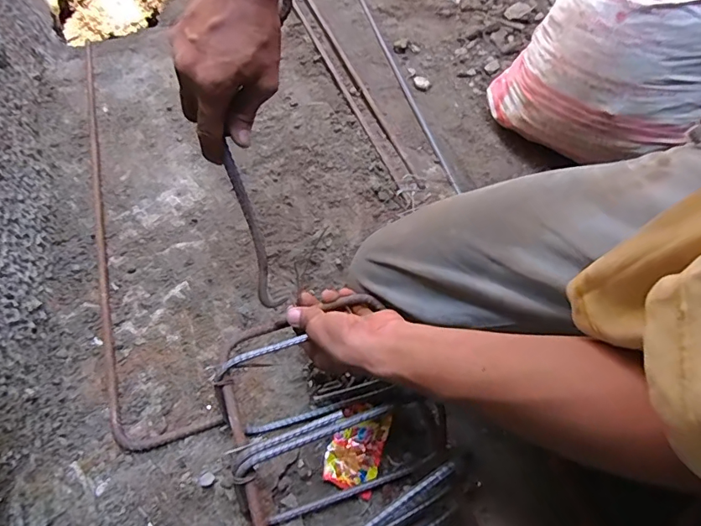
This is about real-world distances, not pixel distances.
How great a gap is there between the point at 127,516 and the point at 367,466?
23.7cm

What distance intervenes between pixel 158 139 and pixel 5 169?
25.7 cm

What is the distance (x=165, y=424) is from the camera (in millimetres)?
504

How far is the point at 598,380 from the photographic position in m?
0.272

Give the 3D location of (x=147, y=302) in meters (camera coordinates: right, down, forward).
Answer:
(-0.254, 0.049, 0.593)

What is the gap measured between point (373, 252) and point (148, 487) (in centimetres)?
32.7

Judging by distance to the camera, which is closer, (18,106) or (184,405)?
(184,405)

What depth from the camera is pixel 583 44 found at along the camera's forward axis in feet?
2.097

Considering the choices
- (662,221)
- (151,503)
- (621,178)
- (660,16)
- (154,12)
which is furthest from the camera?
(154,12)

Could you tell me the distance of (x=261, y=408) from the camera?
0.521 meters

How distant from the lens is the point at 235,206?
2.289 feet

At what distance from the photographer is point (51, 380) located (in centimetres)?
52.1

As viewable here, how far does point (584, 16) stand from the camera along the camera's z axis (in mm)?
629

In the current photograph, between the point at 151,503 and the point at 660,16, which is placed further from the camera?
the point at 660,16

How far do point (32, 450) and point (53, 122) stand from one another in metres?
0.562

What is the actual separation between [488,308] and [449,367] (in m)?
0.113

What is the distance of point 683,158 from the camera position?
0.381 m

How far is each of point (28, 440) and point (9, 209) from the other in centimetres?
25.9

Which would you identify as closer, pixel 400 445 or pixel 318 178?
pixel 400 445

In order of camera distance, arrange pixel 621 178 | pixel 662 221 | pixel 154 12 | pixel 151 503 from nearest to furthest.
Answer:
1. pixel 662 221
2. pixel 621 178
3. pixel 151 503
4. pixel 154 12

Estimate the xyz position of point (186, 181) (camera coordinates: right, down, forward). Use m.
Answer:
(-0.254, -0.126, 0.732)

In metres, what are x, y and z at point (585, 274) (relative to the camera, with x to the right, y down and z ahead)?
(0.145, 0.007, 0.292)

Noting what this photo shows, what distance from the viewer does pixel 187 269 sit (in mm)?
621
